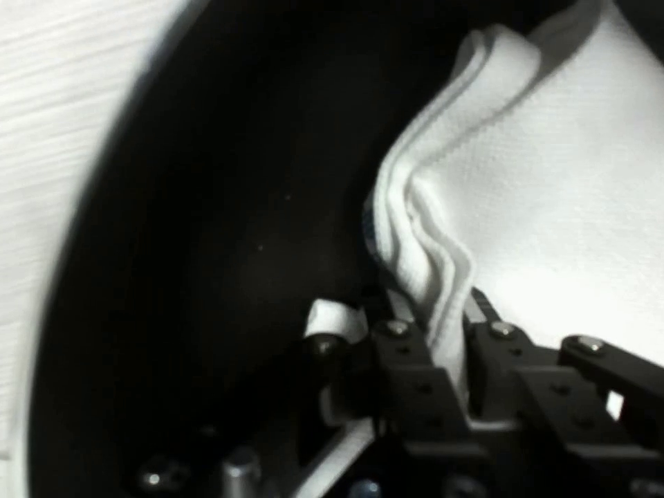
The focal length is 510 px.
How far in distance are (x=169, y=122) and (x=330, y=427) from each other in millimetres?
102

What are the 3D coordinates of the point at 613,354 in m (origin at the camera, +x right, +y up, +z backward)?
(0.066, -0.025, -0.120)

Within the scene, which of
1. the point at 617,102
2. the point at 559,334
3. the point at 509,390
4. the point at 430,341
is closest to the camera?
the point at 509,390

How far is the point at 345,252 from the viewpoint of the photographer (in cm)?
18.2

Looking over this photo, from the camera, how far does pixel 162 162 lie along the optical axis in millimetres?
160

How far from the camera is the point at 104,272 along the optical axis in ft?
0.571

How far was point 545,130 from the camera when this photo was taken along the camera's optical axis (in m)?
0.159

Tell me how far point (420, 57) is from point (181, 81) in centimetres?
7.4

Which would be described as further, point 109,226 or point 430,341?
point 109,226

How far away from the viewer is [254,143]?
0.161 meters

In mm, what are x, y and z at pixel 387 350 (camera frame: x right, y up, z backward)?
(13, -24, -119)

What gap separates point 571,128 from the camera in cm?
16.1

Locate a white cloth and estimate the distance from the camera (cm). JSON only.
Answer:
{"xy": [586, 173], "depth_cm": 16.9}

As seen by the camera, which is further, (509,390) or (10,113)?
(10,113)

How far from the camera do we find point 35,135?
156 mm

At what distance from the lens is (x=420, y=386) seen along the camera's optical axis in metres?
0.099

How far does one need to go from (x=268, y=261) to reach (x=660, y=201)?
0.450 ft

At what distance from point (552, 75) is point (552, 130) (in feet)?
0.053
